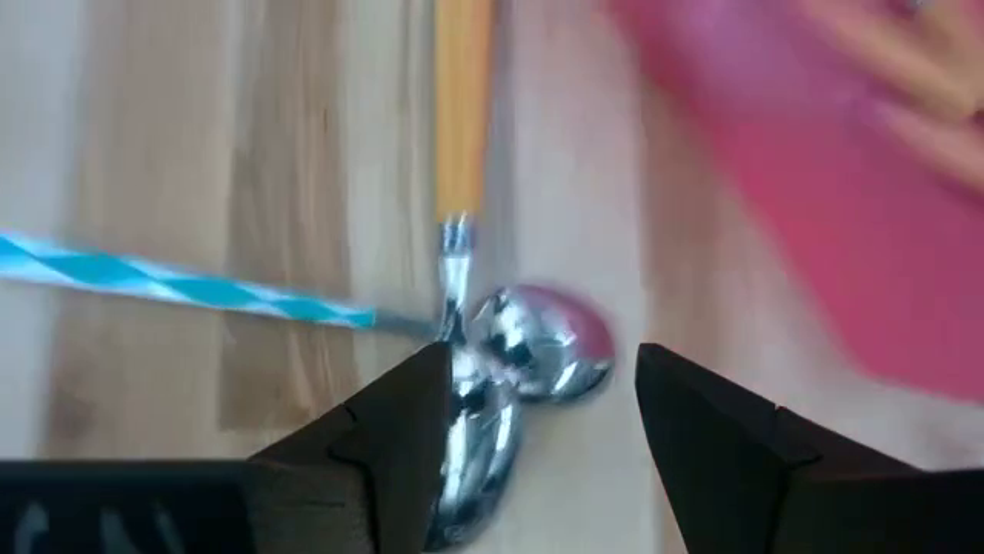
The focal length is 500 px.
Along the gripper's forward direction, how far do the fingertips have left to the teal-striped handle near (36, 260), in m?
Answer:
Projected onto the approach axis, the distance from the fingertips to the teal-striped handle near (36, 260) comes to 0.021 metres.
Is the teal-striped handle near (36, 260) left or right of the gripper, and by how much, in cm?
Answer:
The horizontal offset in the image from the tool tip to the teal-striped handle near (36, 260) is 12.7 centimetres to the left.
